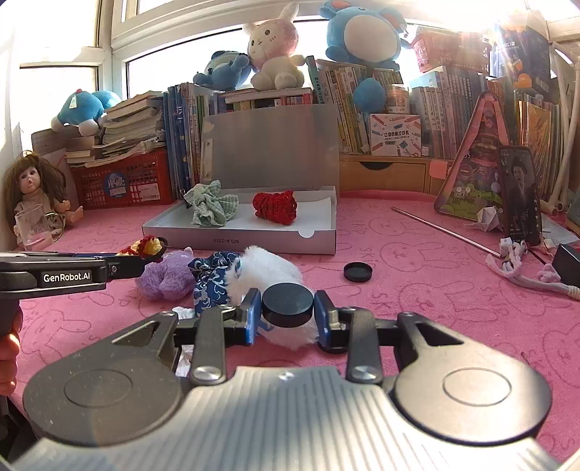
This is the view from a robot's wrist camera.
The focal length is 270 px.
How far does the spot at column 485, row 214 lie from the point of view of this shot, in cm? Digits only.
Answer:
35.7
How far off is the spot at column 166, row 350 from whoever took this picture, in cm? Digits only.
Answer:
6.9
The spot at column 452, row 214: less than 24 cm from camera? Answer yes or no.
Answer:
no
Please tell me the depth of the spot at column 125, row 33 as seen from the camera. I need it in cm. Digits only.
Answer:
63.2
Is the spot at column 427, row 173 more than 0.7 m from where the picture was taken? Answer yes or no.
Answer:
no
